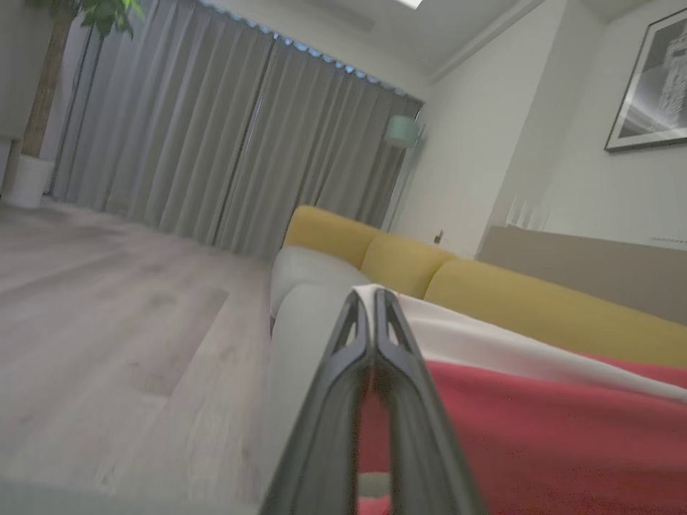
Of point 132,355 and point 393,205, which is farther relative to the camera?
point 393,205

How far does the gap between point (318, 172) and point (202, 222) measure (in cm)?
121.5

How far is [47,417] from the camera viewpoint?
2.673ft

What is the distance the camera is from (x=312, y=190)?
140.60 inches

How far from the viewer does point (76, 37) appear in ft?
9.370

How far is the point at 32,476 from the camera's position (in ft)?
2.118

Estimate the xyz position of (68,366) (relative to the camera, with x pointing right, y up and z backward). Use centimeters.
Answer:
(-78.9, -31.4, -101.8)

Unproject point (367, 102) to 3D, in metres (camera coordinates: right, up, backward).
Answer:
(0.244, 1.547, -3.546)

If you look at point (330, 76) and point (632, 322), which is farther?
point (330, 76)

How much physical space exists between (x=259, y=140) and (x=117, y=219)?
145.7 cm

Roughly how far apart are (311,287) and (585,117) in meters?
1.595

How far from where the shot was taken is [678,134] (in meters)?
1.157

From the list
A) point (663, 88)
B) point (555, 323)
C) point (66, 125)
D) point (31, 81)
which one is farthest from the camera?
point (66, 125)

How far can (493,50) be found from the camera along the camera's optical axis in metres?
2.425

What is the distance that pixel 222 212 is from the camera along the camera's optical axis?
3462 mm

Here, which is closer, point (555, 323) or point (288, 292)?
point (555, 323)

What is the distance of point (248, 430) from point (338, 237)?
6.325 ft

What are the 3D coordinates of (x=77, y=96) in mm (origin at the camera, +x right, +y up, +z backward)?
(-2291, 1388, -3138)

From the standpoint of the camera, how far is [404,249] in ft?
6.576

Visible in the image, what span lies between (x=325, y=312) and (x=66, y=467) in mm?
705

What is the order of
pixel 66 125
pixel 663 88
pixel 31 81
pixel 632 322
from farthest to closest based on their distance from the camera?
pixel 66 125, pixel 31 81, pixel 663 88, pixel 632 322

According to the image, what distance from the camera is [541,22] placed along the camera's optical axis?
1.918m

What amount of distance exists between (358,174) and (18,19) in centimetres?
267.7
